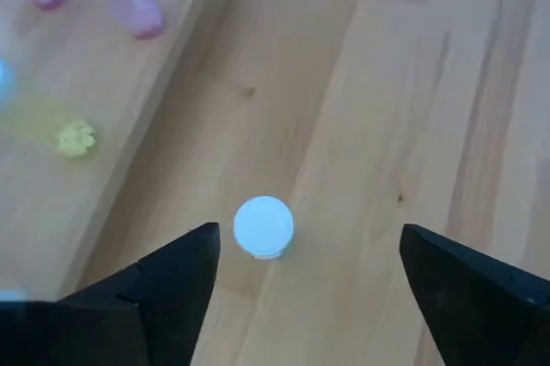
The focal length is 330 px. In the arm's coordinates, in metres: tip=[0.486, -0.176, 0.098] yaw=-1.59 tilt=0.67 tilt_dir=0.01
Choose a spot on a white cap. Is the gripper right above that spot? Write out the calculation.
White cap: pixel (264, 227)
Spot straight below the gripper: (301, 266)
Offset right in the picture ≈ -0.018 m
Offset up in the picture ≈ 0.012 m
Picture right, in the arm's axes = (cos(yaw), sin(yaw)) = (cos(-1.59), sin(-1.59)) = (-0.019, -1.000)
Picture up, in the arm's axes = (-sin(yaw), cos(yaw)) = (1.000, -0.019)
Move = offset right × picture right + offset up × picture up = -0.018 × (-0.019, -1.000) + 0.012 × (1.000, -0.019) = (0.012, 0.018) m
New position = tip + move = (0.486, -0.176) + (0.012, 0.018) = (0.498, -0.158) m
Length of the move = √(0.012² + 0.018²) = 0.022 m
Lined up (within 0.02 m)? 0.022 ≥ 0.02, so no
